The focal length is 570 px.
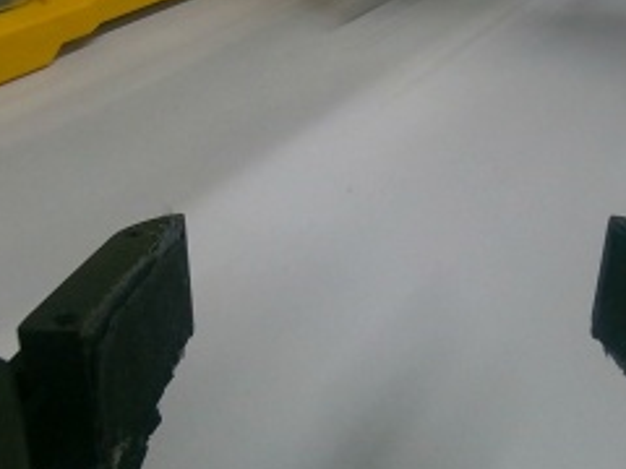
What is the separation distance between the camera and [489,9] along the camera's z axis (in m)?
0.36

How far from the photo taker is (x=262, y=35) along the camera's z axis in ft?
1.04

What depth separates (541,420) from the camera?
187 millimetres

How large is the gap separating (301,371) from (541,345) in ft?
0.29

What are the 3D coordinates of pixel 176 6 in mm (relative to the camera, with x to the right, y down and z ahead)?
(-79, -132, 326)

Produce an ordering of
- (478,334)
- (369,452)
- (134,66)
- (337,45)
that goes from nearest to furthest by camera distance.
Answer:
(369,452) < (478,334) < (134,66) < (337,45)

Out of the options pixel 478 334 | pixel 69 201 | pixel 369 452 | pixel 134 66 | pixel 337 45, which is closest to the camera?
pixel 369 452

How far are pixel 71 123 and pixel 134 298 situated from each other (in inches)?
8.09

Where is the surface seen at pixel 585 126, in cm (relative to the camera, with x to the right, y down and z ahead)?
(14.7, -5.8, 29.4)

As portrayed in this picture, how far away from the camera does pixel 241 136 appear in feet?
0.86

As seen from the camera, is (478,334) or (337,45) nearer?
(478,334)

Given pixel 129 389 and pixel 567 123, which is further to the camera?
pixel 567 123

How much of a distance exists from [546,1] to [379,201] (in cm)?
24.5

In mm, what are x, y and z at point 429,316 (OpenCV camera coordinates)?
(43, 30, 209)

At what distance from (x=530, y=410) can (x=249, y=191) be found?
0.449ft

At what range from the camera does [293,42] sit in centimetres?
31.5

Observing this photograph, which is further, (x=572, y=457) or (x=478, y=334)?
(x=478, y=334)

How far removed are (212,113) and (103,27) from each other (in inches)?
3.60

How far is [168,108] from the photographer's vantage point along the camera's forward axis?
0.27 m

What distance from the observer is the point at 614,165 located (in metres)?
0.28

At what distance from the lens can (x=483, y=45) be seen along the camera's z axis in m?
0.34

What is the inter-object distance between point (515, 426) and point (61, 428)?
155 millimetres

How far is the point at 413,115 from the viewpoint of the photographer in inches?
11.18
